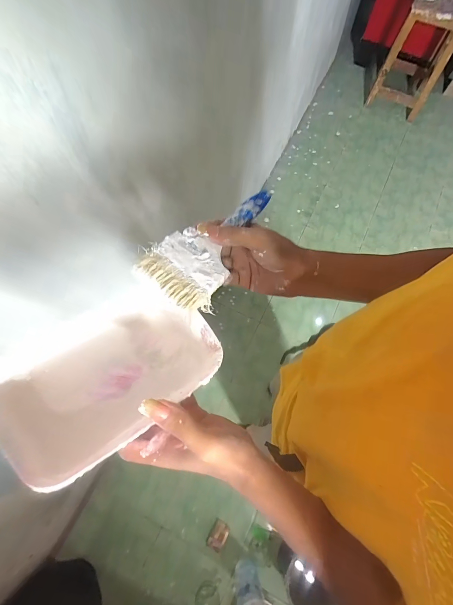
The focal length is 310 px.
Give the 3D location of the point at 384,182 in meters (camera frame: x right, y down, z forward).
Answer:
(0.929, -0.706, 1.808)

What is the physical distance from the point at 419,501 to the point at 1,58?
0.519m

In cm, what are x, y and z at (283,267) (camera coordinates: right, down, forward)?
(6.2, -3.9, 33.6)

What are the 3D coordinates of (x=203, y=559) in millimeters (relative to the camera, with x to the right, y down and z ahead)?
(-87, 952, 1140)

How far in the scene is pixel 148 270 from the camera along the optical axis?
0.987 ft

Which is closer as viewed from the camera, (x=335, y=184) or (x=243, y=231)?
(x=243, y=231)

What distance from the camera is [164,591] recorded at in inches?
42.74

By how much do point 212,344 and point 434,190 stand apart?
6.774 ft

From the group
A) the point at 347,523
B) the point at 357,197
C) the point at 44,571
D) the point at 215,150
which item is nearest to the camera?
the point at 347,523

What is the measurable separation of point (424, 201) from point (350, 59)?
1269mm

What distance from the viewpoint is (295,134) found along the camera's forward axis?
1956 mm

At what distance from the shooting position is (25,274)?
0.452 meters

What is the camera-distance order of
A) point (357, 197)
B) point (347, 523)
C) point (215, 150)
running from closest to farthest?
point (347, 523) → point (215, 150) → point (357, 197)

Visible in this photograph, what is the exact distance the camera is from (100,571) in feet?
3.597

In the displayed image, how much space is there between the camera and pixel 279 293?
0.365 meters

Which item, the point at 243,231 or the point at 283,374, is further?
the point at 283,374

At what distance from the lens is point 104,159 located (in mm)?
505

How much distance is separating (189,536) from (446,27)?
110.52 inches

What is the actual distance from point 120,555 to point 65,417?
1187 mm

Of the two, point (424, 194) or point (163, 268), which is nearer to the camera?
point (163, 268)

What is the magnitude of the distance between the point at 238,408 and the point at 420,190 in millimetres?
1616

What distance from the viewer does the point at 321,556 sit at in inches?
10.54

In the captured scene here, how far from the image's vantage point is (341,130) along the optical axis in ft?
6.417
